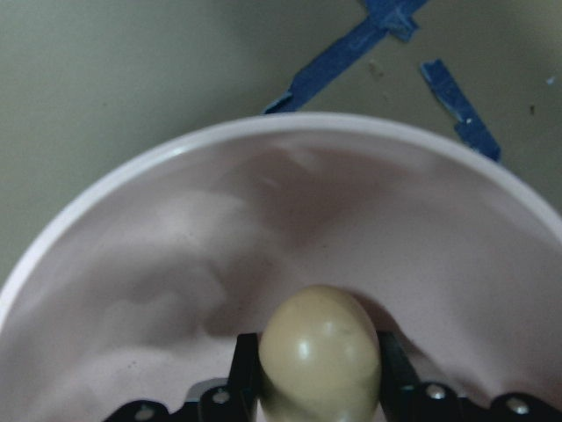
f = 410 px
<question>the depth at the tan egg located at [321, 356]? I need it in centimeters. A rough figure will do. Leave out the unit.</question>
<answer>12</answer>
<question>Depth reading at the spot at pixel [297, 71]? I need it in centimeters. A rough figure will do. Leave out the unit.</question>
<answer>14</answer>
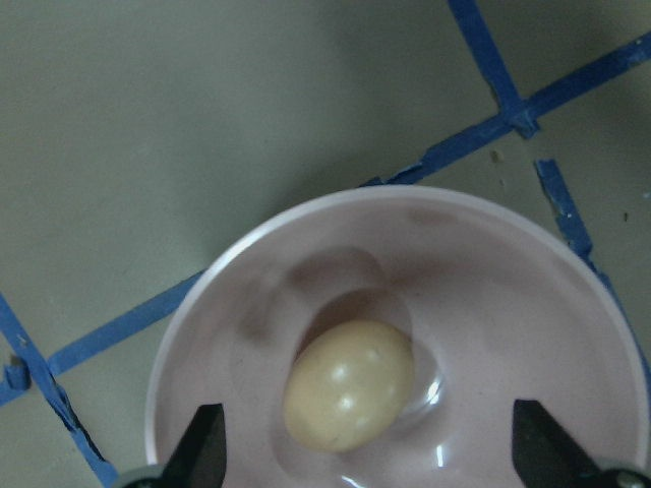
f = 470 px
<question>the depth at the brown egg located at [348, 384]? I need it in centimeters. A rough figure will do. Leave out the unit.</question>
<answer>17</answer>
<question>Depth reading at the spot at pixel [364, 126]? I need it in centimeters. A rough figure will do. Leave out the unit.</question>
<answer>20</answer>
